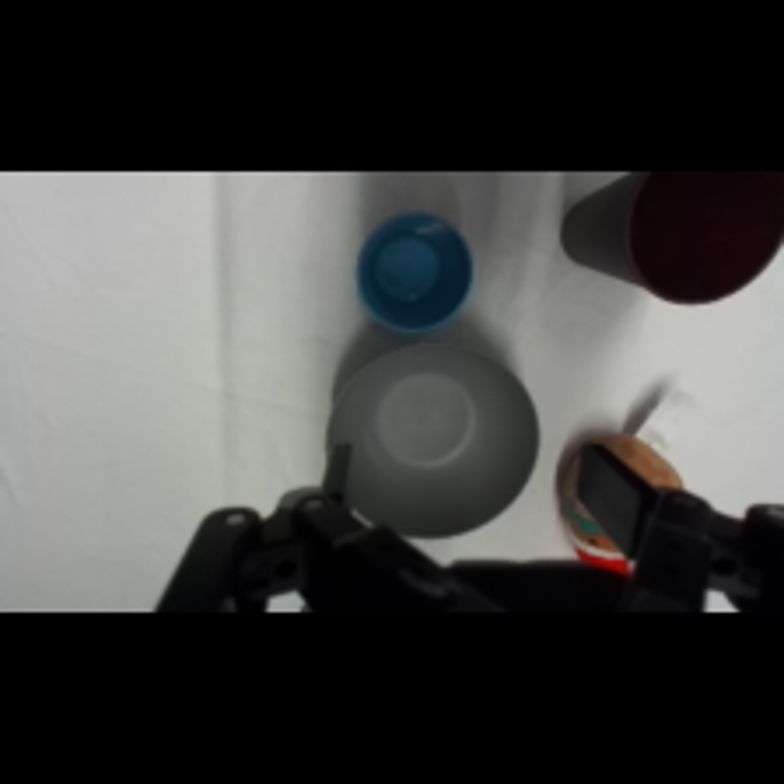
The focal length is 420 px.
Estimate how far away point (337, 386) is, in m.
0.40
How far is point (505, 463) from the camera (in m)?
0.37
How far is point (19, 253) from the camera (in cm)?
36.0
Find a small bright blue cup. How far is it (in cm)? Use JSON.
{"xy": [414, 274], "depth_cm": 36.5}
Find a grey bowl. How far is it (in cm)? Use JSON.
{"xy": [446, 439], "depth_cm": 41.0}
